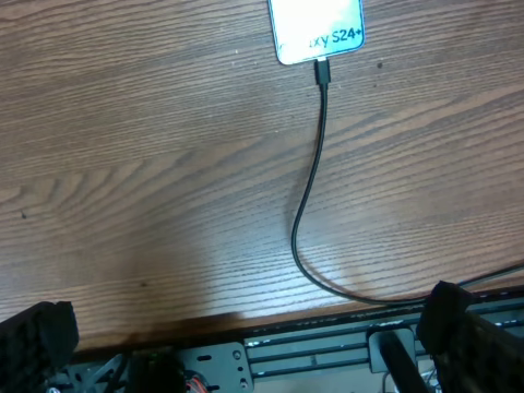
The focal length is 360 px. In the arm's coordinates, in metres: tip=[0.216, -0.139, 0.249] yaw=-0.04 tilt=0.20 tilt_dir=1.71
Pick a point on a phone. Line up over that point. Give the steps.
Phone: at (317, 26)
Spot straight below the gripper: (245, 162)
Offset right in the picture ≈ 0.060 m
Offset up in the picture ≈ 0.121 m
Picture right, in the arm's axes = (cos(yaw), sin(yaw)) = (cos(-0.04), sin(-0.04)) = (0.999, -0.040)
Picture up, in the arm's axes = (-sin(yaw), cos(yaw)) = (0.040, 0.999)
Move = offset right * picture right + offset up * picture up = 0.060 * (0.999, -0.040) + 0.121 * (0.040, 0.999) = (0.065, 0.118) m
New position = tip + move = (0.216, -0.139) + (0.065, 0.118) = (0.281, -0.021) m
Length of the move = sqrt(0.065^2 + 0.118^2) = 0.135 m
Lined up to begin with (within 0.02 m)? 0.135 >= 0.02, so no
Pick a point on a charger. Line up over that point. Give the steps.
Charger: at (323, 72)
Spot straight below the gripper: (245, 162)
Offset right in the picture ≈ 0.069 m
Offset up in the picture ≈ 0.084 m
Picture right, in the arm's axes = (cos(yaw), sin(yaw)) = (cos(-0.04), sin(-0.04)) = (0.999, -0.040)
Picture up, in the arm's axes = (-sin(yaw), cos(yaw)) = (0.040, 0.999)
Move = offset right * picture right + offset up * picture up = 0.069 * (0.999, -0.040) + 0.084 * (0.040, 0.999) = (0.072, 0.081) m
New position = tip + move = (0.216, -0.139) + (0.072, 0.081) = (0.288, -0.058) m
Length of the move = sqrt(0.072^2 + 0.081^2) = 0.108 m
Lined up to begin with (within 0.02 m)? 0.108 >= 0.02, so no
